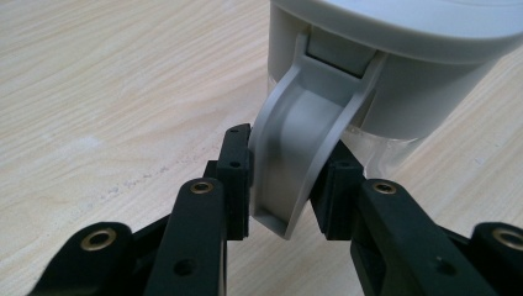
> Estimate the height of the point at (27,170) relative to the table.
0 mm
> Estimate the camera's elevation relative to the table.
148 mm
